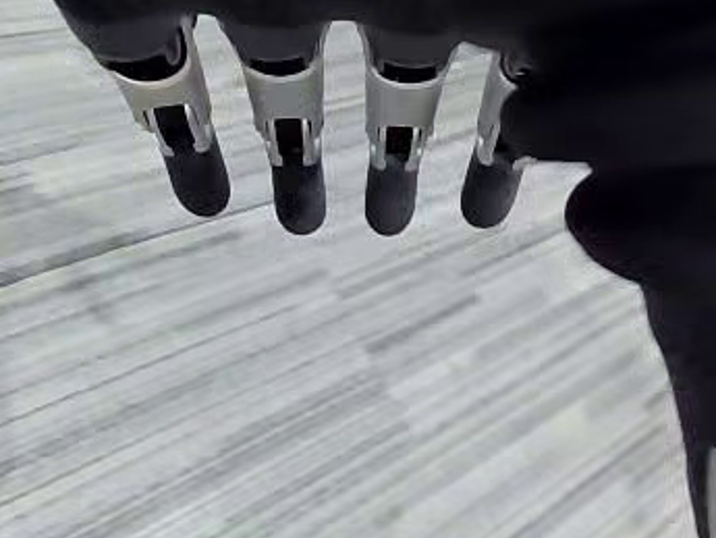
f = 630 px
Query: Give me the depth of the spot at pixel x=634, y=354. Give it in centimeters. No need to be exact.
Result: Somewhere near 86 centimeters.
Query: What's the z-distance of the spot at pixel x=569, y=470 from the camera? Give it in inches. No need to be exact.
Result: The spot at pixel x=569, y=470 sits about 29 inches away.
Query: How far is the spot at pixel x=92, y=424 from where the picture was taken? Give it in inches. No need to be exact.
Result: Approximately 23 inches.
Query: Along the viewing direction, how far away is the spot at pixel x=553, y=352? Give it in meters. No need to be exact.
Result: Estimated at 0.81 meters.
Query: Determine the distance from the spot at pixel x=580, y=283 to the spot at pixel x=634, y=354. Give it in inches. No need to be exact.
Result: Around 5 inches.
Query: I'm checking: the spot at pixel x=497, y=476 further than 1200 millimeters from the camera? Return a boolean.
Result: false
